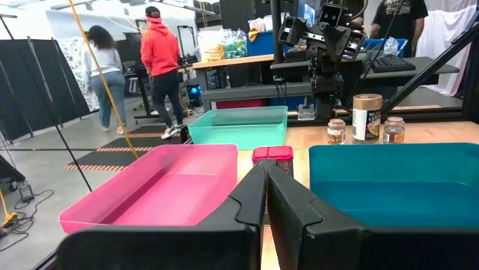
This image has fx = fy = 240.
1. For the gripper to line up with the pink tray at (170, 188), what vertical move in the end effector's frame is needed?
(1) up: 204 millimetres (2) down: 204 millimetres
2
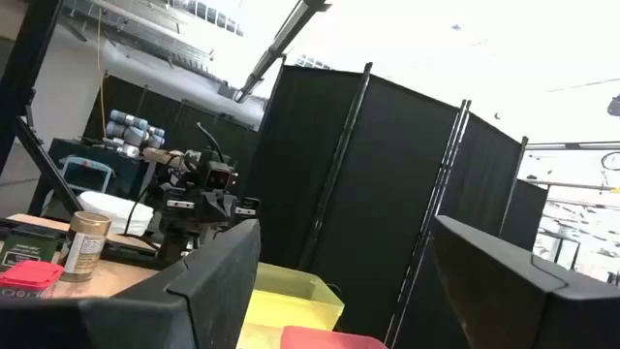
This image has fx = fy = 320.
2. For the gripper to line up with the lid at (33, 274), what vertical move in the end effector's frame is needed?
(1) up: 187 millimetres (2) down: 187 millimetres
2
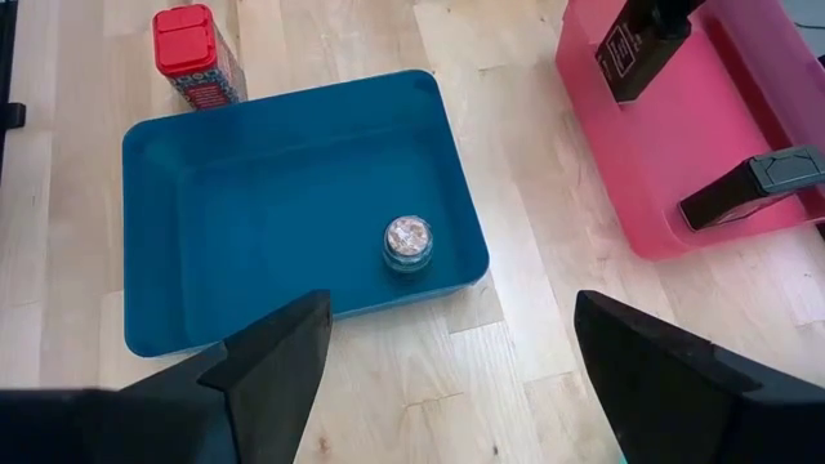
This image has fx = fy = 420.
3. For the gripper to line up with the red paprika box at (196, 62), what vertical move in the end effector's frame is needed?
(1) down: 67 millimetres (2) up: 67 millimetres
2
